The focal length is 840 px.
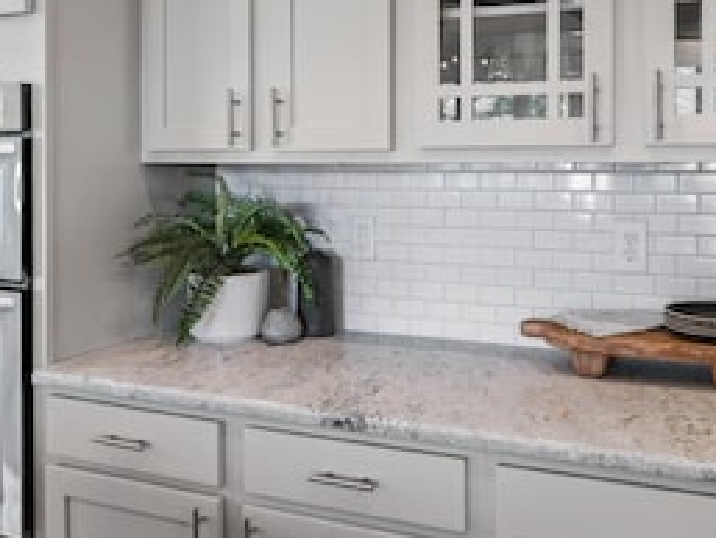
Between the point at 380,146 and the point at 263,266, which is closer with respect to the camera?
the point at 380,146

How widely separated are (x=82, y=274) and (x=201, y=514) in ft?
2.16

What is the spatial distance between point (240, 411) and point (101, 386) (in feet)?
1.22

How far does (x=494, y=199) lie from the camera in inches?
85.6

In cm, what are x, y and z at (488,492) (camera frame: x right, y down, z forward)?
(25, 40, 160)

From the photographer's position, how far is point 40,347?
2.08 metres

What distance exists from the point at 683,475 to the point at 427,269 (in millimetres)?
1012

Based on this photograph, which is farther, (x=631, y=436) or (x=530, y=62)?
(x=530, y=62)

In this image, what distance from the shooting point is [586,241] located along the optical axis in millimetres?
2070

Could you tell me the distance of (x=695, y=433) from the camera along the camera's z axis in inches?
59.7

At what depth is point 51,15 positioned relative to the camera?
78.9 inches

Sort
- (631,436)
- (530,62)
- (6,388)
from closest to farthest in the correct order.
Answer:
(631,436), (530,62), (6,388)

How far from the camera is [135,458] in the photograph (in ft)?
6.48

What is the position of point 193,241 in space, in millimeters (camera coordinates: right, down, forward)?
(-413, -82, 2233)

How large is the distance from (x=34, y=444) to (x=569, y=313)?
1296 millimetres

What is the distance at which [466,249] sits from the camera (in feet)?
7.30

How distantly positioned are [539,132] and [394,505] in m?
0.82

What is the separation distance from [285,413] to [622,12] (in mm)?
1090

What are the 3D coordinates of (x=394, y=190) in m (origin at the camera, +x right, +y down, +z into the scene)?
(0.11, -0.22, 2.31)

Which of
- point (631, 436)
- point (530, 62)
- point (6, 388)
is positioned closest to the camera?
point (631, 436)

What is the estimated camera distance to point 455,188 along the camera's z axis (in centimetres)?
222

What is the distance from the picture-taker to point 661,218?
1.98 metres
